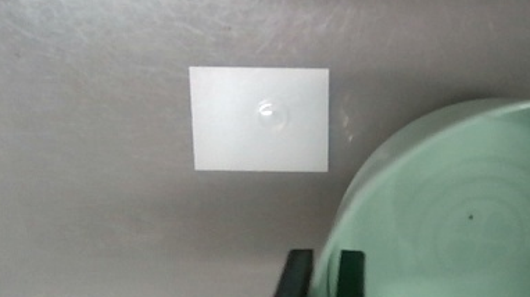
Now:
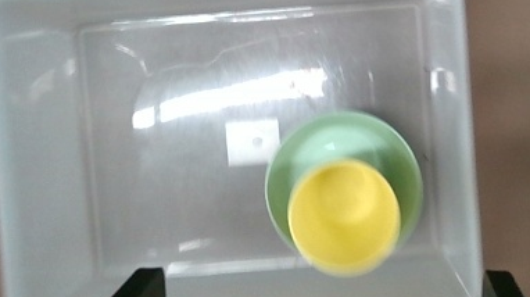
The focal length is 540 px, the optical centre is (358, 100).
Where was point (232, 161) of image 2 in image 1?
[204, 159]
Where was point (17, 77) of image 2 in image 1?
out of view
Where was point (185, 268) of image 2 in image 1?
out of view
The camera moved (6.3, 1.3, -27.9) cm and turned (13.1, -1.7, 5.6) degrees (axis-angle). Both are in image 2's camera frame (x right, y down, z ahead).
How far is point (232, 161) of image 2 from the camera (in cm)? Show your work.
Same point in image 1: (204, 159)
Lens distortion: small
With the camera's turn undone = (204, 159) rotated by (-13.1, 1.7, -5.6) degrees = (226, 303)
Parallax in y = 303 − 161 = 142 px
Pixels from centre = 303 − 100 = 203 px
Depth = (focal length × move down − pixels from centre × move ahead) ÷ parallax = (540 × 1.3 − 203 × (-27.9)) ÷ 142 = (702 − (-5663.7)) ÷ 142 = 6365.7 ÷ 142 = 44.8 cm
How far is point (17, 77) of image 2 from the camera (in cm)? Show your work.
Same point in image 1: out of view, so can't triangulate
Estimated depth ≈ 37.1 cm
